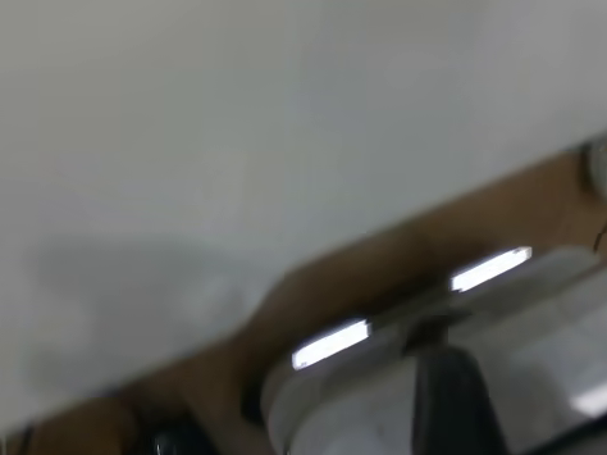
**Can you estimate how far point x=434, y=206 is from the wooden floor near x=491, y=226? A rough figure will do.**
110 centimeters

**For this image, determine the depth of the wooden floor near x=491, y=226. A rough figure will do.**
161 centimeters

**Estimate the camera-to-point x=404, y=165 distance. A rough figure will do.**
55 centimeters

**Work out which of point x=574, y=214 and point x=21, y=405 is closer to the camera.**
Point x=21, y=405

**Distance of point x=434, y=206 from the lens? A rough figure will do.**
56 centimeters

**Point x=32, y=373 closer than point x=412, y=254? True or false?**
True

